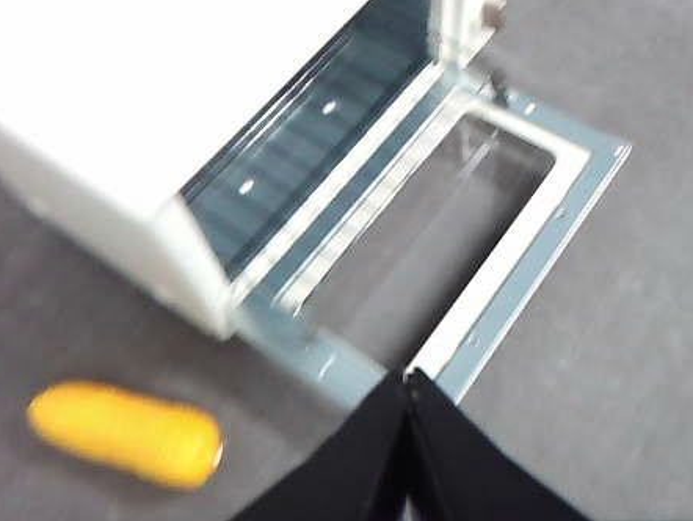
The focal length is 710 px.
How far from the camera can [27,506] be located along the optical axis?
1.633 feet

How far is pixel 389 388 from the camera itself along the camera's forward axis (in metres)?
0.12

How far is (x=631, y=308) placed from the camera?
0.52 metres

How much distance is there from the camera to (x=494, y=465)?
3.58 inches

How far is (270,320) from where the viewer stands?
19.73 inches

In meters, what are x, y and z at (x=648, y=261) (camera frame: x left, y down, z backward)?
(-0.233, 0.001, -0.535)

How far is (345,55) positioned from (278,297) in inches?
9.87

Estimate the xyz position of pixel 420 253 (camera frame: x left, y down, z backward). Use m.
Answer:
(-0.058, -0.005, -0.553)

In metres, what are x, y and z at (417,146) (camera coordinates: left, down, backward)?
(-0.057, -0.091, -0.564)

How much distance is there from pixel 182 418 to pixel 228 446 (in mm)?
45

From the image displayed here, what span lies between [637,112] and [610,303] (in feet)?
0.61

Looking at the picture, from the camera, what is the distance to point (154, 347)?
1.774 ft

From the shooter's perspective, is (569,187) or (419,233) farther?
(419,233)

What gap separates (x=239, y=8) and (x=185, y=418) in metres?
0.26

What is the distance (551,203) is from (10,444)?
0.42 metres

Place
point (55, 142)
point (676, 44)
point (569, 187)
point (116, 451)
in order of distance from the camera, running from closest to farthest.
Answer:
1. point (55, 142)
2. point (116, 451)
3. point (569, 187)
4. point (676, 44)

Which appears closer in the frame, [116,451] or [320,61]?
[116,451]

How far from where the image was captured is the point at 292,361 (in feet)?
1.59

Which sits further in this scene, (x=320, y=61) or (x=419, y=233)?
(x=320, y=61)

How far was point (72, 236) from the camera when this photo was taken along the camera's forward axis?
59.2 cm

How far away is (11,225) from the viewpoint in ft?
1.98

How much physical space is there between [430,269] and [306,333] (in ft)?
0.38

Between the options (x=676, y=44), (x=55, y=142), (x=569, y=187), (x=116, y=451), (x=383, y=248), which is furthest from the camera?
(x=676, y=44)
